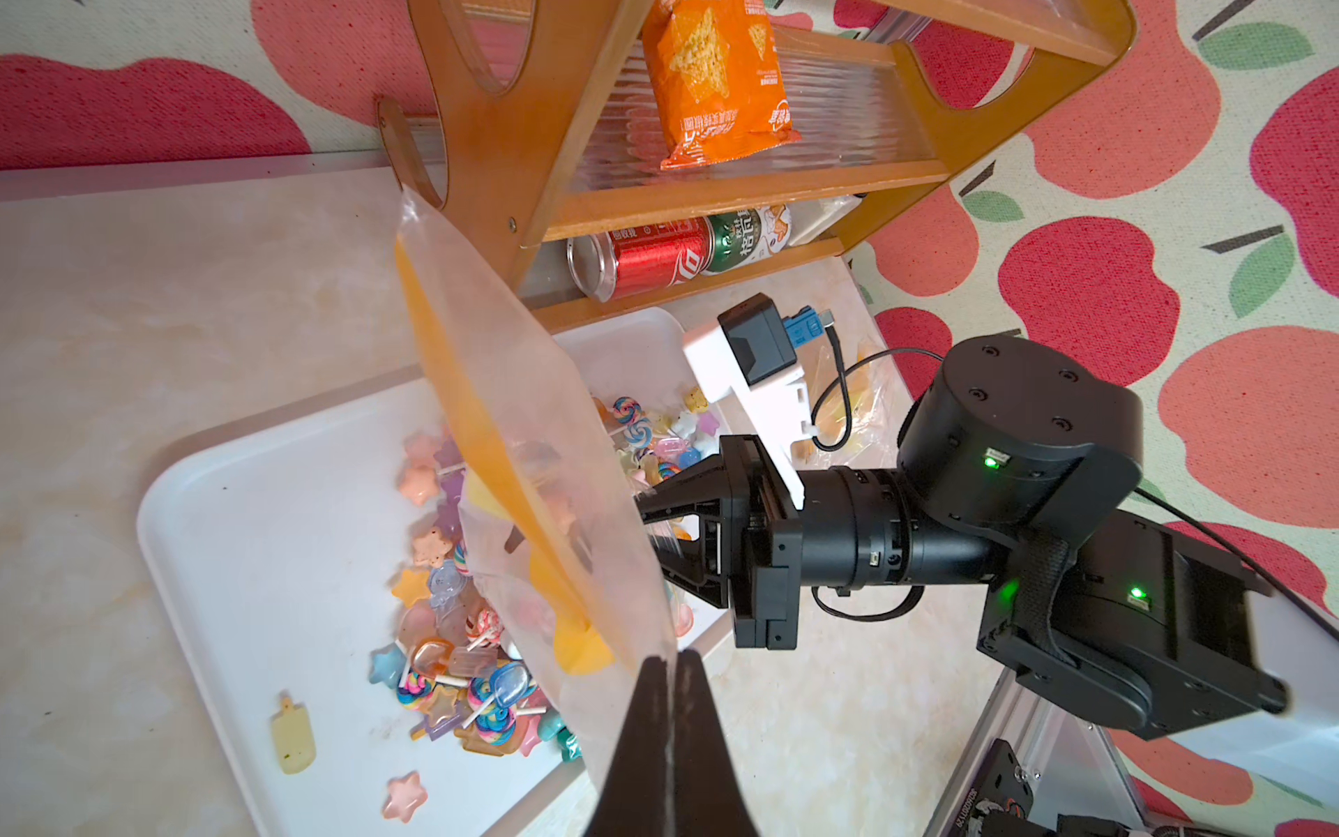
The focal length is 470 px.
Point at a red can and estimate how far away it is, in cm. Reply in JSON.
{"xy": [634, 259], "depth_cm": 35.8}
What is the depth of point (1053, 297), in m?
0.540
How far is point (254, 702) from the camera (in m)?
0.247
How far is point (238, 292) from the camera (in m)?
0.294
